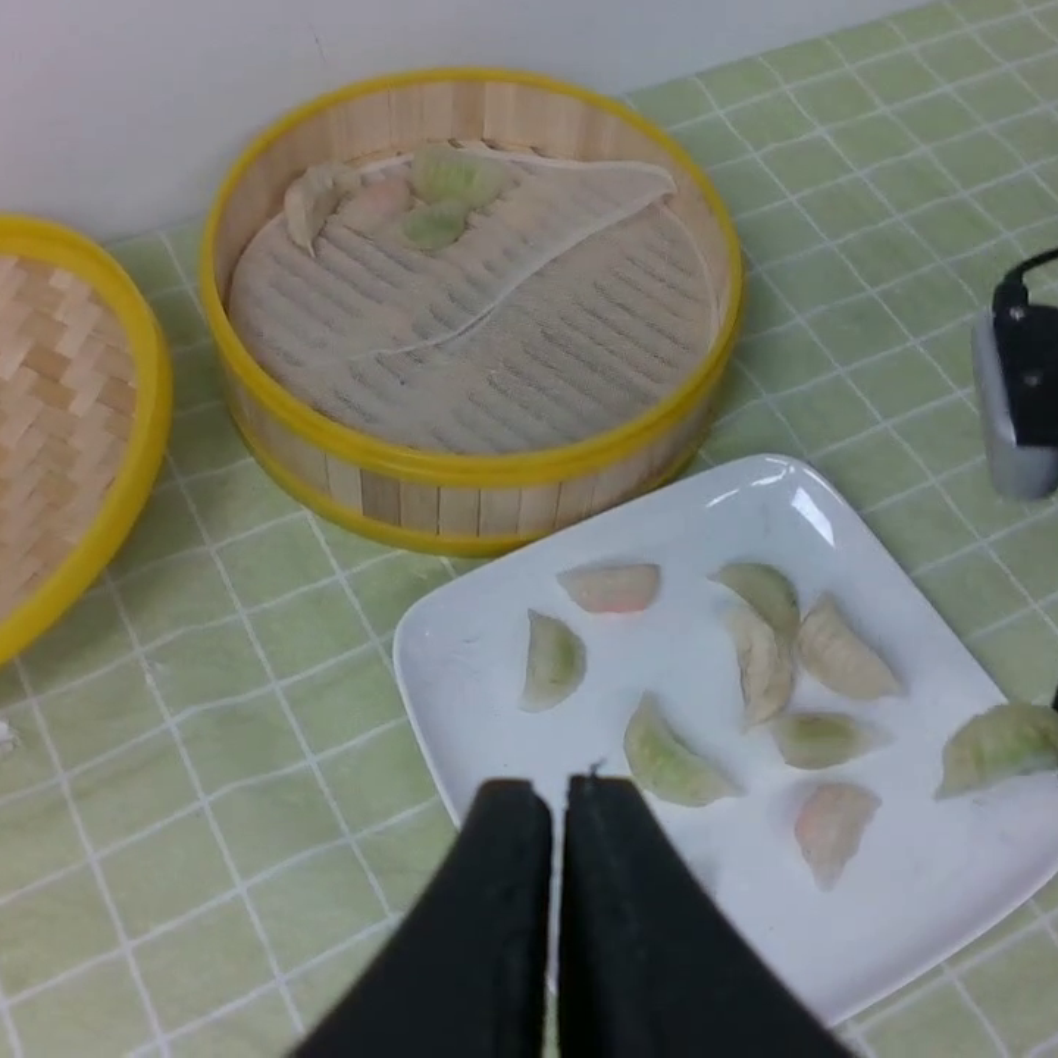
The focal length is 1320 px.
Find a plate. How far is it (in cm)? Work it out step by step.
Pixel: (954, 861)
Edge pixels: (571, 528), (889, 993)
Span in pixels = sqrt((889 - 571)^2 + (993 - 528)^2) = 563 px
Real span: about 23.8 cm
Depth = focal length * real span / span in pixels = 1320 * 23.8 / 563 = 55.8 cm
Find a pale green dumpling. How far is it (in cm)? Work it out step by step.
Pixel: (673, 773)
Edge pixels: (629, 722), (704, 805)
Span in pixels = sqrt((704 - 629)^2 + (805 - 722)^2) = 112 px
Real span: about 4.7 cm
Depth = focal length * real span / span in pixels = 1320 * 4.7 / 112 = 55.4 cm
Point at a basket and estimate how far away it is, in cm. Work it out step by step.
Pixel: (438, 501)
Edge pixels: (221, 365), (739, 247)
Span in pixels = sqrt((739 - 221)^2 + (365 - 247)^2) = 531 px
Real span: about 25.3 cm
Depth = focal length * real span / span in pixels = 1320 * 25.3 / 531 = 62.9 cm
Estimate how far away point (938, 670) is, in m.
0.59
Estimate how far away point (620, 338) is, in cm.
66.4
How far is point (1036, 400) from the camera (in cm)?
39.5
